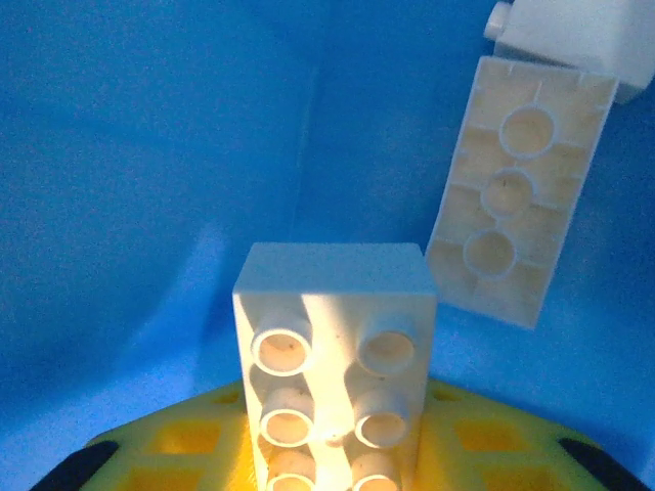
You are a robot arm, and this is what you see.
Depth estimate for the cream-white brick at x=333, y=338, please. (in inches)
2.5 inches
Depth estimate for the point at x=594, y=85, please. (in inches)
3.7 inches
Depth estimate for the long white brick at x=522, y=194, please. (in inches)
4.0 inches
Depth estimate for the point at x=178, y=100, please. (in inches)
3.4 inches
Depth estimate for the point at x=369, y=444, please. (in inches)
2.6 inches
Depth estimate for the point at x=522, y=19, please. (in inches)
4.1 inches
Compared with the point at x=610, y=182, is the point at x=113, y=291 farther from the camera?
no
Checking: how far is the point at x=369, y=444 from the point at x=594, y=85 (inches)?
3.7 inches
